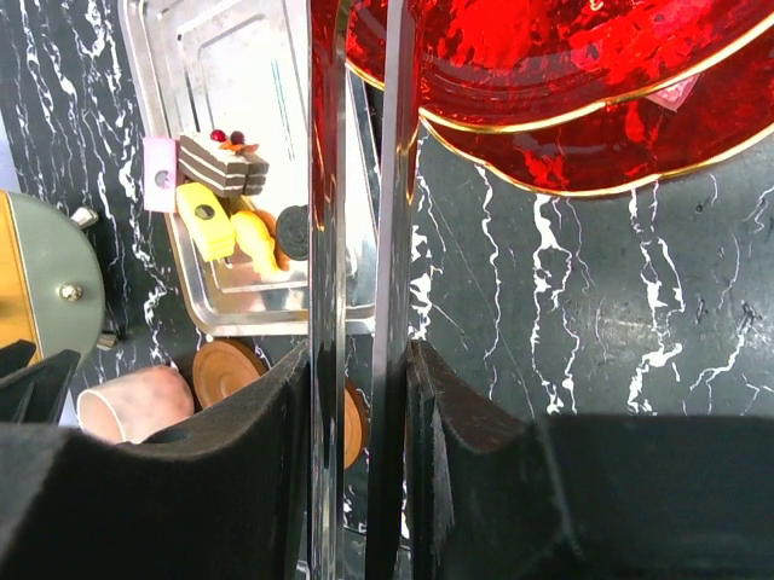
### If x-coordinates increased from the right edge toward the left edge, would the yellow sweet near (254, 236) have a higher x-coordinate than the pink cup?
No

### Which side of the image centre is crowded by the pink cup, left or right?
Left

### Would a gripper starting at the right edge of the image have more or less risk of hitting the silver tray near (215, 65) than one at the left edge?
Less

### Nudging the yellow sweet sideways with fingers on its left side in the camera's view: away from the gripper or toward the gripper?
Toward the gripper

